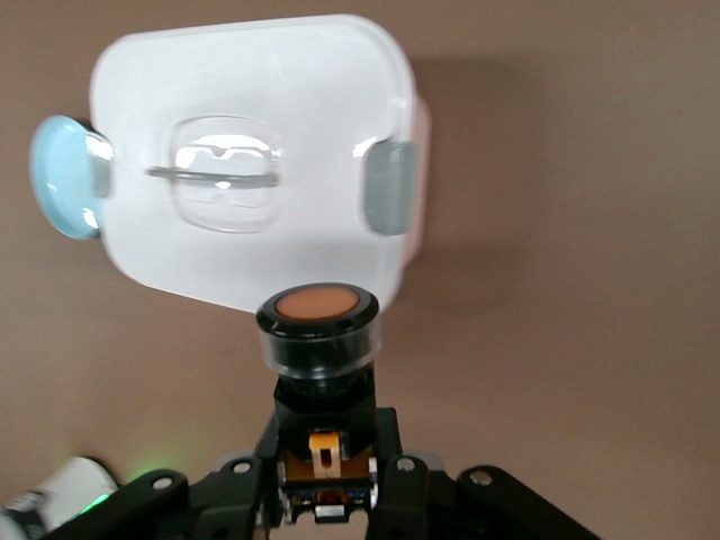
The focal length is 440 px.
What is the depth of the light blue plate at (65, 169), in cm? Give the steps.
Real size ≈ 17.9 cm
Edge pixels: (63, 233), (73, 121)
Size in pixels = √((73 − 63)² + (233 − 121)²) = 112 px
Distance = focal length × real size ÷ size in pixels = 440 × 17.9 ÷ 112 = 70.3 cm
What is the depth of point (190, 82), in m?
0.37
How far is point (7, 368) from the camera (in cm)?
91.5
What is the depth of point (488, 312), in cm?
45.4
